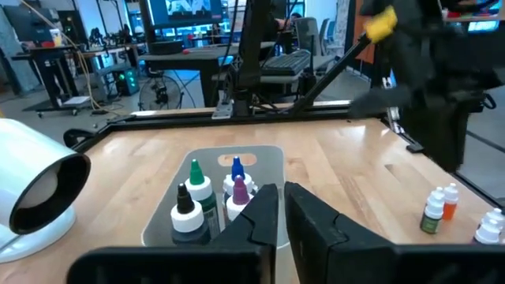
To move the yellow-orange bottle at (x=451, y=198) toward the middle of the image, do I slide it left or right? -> Left.
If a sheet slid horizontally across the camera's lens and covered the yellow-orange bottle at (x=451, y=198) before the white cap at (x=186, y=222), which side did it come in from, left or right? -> Right.
